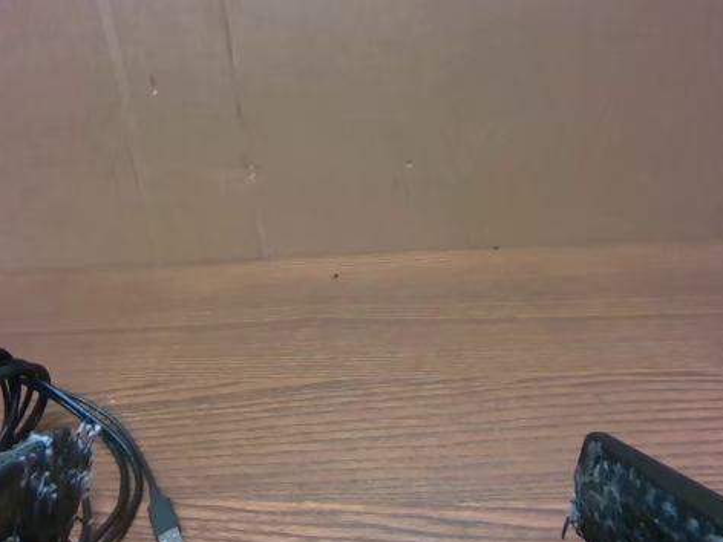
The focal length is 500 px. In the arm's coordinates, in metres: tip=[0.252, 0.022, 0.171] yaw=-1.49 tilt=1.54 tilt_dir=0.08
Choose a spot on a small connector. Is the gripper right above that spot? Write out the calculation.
Small connector: pixel (163, 515)
Spot straight below the gripper: below the picture
Error right in the picture ~ -0.124 m
Error up in the picture ~ 0.133 m
Picture right, in the arm's axes = (cos(yaw), sin(yaw)) = (cos(-1.49), sin(-1.49)) = (0.081, -0.997)
Picture up, in the arm's axes = (-sin(yaw), cos(yaw)) = (0.997, 0.081)
Move = error right * picture right + error up * picture up = -0.124 * (0.081, -0.997) + 0.133 * (0.997, 0.081) = (0.123, 0.134) m
New position = tip + move = (0.252, 0.022) + (0.123, 0.134) = (0.375, 0.156) m
Length of the move = sqrt(0.123**2 + 0.134**2) = 0.182 m
Lined up (within 0.02 m)? 0.182 >= 0.02, so no
